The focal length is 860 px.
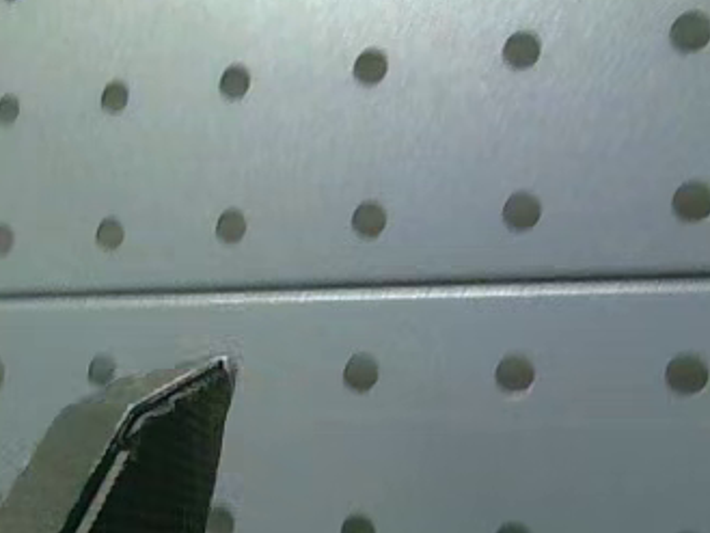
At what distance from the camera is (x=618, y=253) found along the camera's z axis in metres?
0.141

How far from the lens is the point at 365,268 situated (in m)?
0.159

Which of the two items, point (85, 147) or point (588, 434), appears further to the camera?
point (85, 147)

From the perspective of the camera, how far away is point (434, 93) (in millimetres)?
158

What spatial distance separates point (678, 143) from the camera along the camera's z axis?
0.140 m

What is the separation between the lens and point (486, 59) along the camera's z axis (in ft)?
0.509

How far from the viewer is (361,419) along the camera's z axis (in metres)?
0.155

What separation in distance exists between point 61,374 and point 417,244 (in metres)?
0.081

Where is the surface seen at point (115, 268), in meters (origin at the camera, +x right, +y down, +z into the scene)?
(-0.048, 0.001, 0.179)

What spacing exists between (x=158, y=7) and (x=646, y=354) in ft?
0.395

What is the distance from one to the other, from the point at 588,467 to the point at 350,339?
49 millimetres

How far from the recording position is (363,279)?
0.520 feet

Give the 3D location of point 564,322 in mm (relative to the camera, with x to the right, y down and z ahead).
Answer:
(36, 9, 143)

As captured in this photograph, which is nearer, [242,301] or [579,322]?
[579,322]

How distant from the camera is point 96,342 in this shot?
179mm

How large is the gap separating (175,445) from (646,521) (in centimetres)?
8.5

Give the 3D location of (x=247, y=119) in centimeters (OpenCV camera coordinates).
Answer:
(-2.1, -2.8, 17.2)

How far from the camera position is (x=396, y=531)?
149 millimetres

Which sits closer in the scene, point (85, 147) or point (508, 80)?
point (508, 80)

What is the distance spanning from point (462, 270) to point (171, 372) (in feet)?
0.231

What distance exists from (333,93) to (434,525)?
8.2 centimetres
